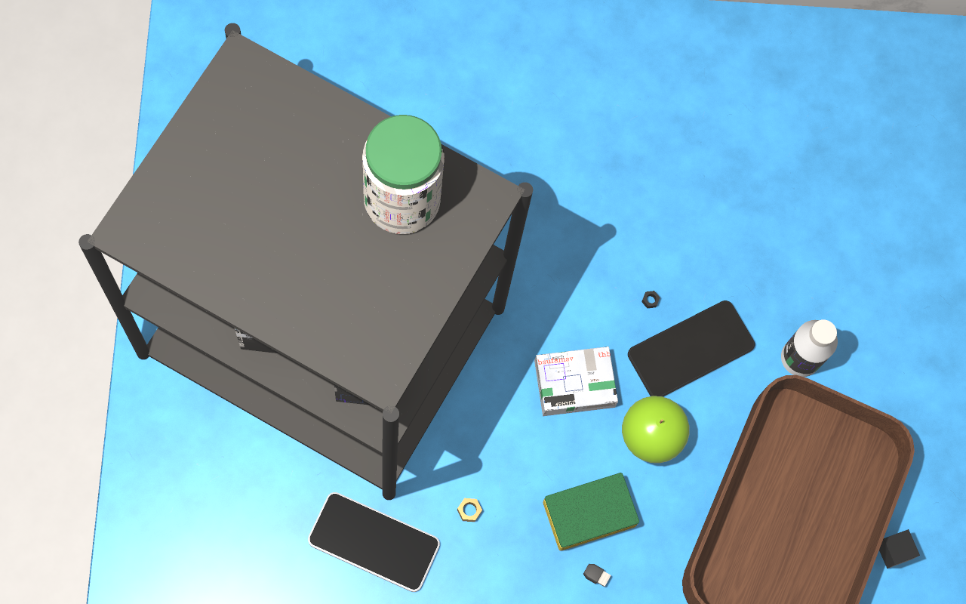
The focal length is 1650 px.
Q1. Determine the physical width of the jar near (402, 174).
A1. 0.07 meters

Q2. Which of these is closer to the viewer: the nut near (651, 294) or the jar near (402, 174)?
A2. The jar

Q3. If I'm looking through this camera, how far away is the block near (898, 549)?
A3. 1.97 meters

